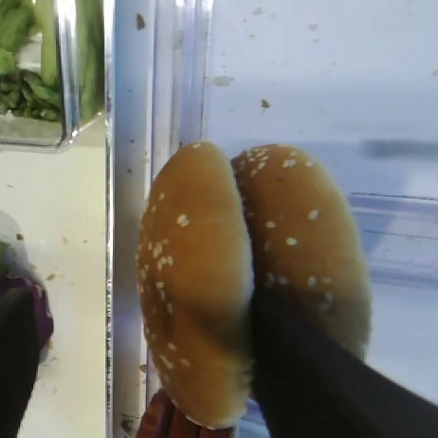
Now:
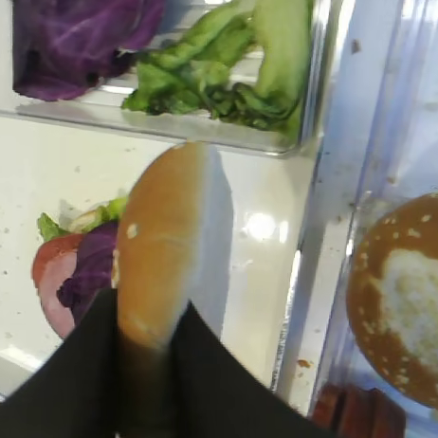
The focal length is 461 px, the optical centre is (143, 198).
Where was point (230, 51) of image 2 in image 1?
[9, 35]
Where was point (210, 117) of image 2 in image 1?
[1, 111]
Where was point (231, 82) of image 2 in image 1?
[18, 70]
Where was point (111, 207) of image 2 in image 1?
out of view
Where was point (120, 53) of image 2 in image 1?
out of view
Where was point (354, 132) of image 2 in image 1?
[153, 115]
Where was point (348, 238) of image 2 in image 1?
hidden
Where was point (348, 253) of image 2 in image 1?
hidden
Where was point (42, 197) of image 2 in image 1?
out of view
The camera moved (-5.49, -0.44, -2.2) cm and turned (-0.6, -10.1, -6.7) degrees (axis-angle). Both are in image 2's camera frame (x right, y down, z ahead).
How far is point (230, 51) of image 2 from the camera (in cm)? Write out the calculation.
In image 1: (9, 35)
Lens distortion: small
With the camera's turn undone = (9, 35) rotated by (0.6, 10.1, 6.7) degrees = (113, 25)
Shift in x = 113 − 230 = -117 px
Pixels from centre = 113 − 143 = -30 px
Depth = (focal length × move right − pixels from centre × move ahead) ÷ shift = (461 × (-5.49) − (-30) × (-2.2)) ÷ (-117) = (-2530.89 − 66) ÷ (-117) = -2596.89 ÷ (-117) = 22.2 cm
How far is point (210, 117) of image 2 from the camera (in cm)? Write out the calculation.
In image 1: (1, 111)
Lens distortion: small
With the camera's turn undone = (1, 111) rotated by (0.6, 10.1, 6.7) degrees = (97, 98)
Shift in x = 97 − 210 = -113 px
Pixels from centre = 97 − 143 = -46 px
Depth = (focal length × move right − pixels from centre × move ahead) ÷ shift = (461 × (-5.49) − (-46) × (-2.2)) ÷ (-113) = (-2530.89 − 101.2) ÷ (-113) = -2632.09 ÷ (-113) = 23.3 cm
